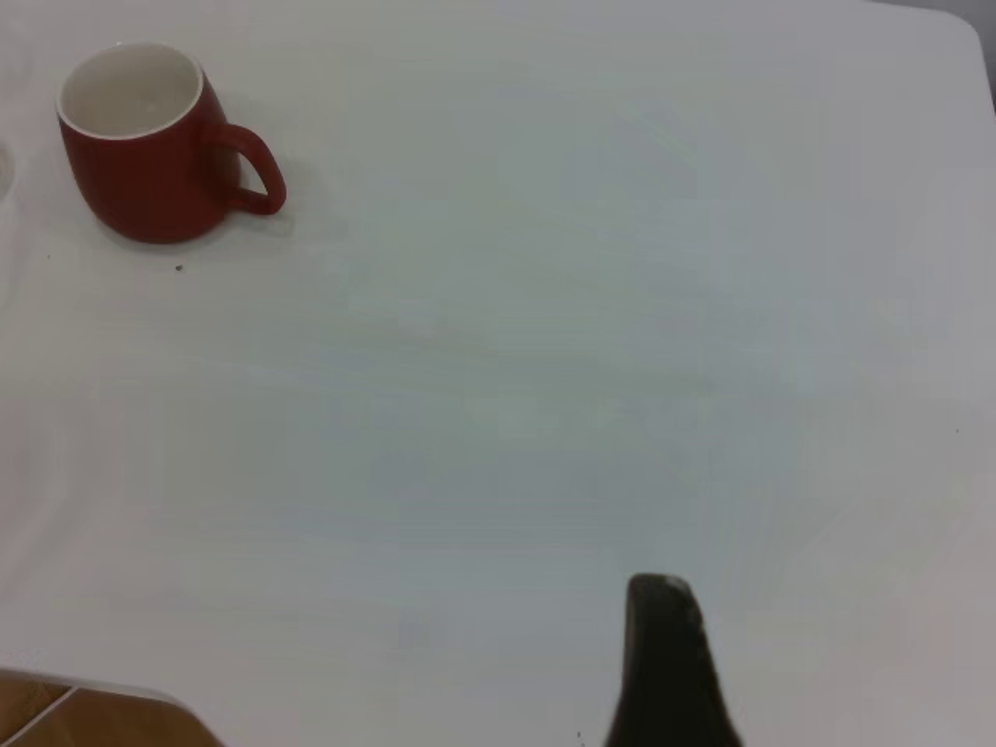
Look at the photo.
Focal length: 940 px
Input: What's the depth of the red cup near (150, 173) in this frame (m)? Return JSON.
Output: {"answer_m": 0.526}
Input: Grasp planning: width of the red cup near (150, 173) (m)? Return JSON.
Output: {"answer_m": 0.089}
